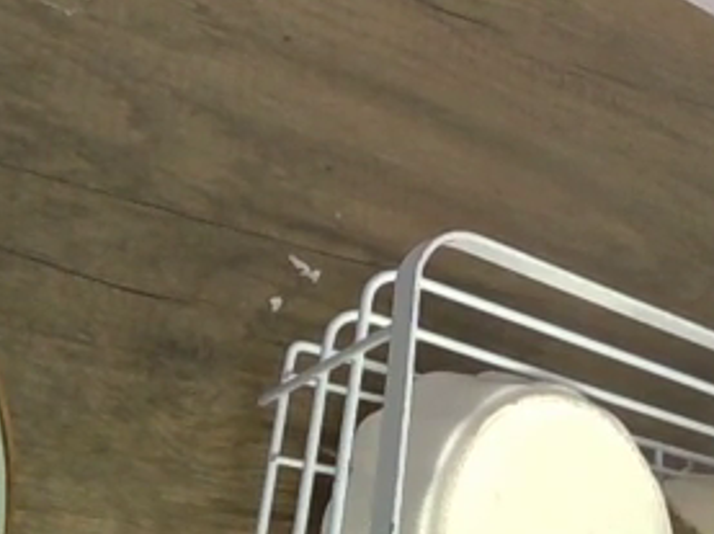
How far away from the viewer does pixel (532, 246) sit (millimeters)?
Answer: 478 millimeters.
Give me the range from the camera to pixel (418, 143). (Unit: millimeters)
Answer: 452 millimeters.
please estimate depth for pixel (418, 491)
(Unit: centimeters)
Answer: 33.5 centimeters.
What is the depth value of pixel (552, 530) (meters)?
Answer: 0.359 meters.
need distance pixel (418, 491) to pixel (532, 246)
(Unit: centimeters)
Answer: 17.6 centimeters.
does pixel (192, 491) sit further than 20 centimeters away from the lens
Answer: Yep.
